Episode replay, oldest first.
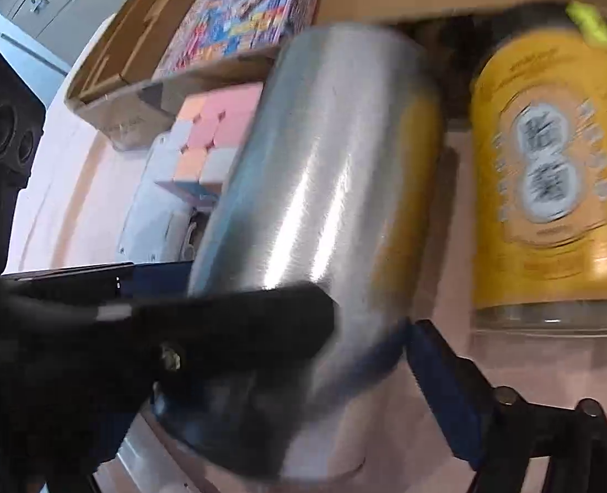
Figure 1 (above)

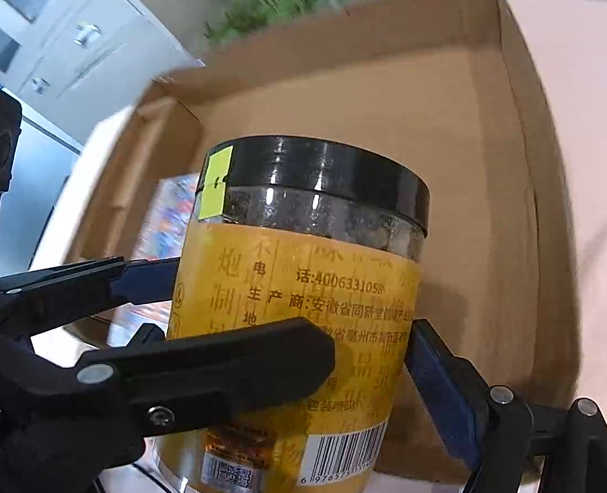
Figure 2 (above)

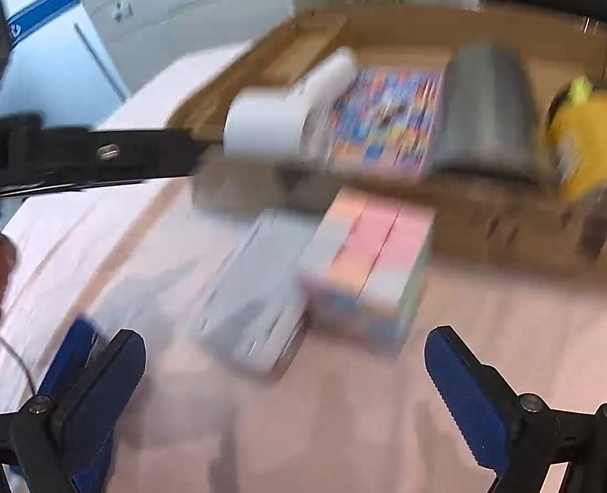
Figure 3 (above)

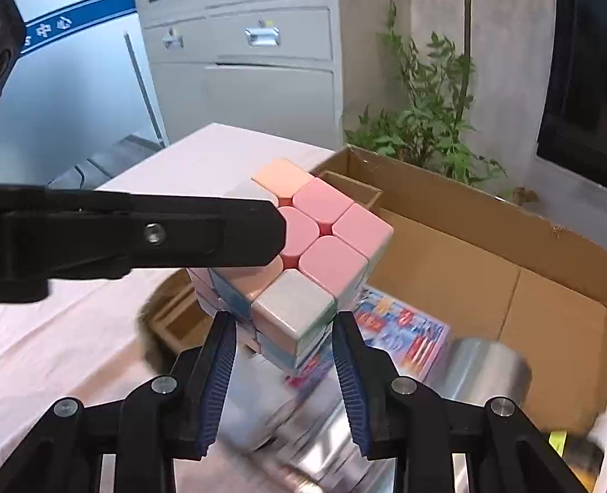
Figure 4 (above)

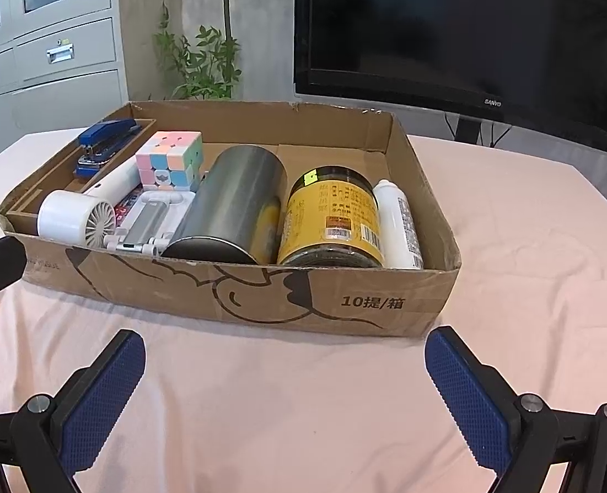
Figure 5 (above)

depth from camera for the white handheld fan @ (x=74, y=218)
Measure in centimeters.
22.3
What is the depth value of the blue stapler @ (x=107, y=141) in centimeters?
36.7
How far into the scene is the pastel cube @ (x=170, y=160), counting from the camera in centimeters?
29.8
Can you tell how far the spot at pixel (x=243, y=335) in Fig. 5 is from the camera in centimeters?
23.5
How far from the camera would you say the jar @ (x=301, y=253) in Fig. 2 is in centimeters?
8.7
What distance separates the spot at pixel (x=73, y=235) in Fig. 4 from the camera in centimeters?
7.1
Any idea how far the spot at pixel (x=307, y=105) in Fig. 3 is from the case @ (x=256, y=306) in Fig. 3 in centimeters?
12.9
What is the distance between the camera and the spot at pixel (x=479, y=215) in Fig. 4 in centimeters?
40.2
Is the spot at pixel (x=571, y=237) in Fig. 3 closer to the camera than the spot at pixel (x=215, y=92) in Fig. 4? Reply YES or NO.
YES
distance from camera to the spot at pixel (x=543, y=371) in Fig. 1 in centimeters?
13.3
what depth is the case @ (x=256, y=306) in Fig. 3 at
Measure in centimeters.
20.3
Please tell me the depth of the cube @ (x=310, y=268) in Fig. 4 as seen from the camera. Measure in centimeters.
12.0
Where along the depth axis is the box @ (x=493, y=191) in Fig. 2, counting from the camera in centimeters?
20.3
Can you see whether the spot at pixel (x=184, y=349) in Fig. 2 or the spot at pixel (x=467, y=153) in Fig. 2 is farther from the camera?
spot at pixel (x=467, y=153) in Fig. 2
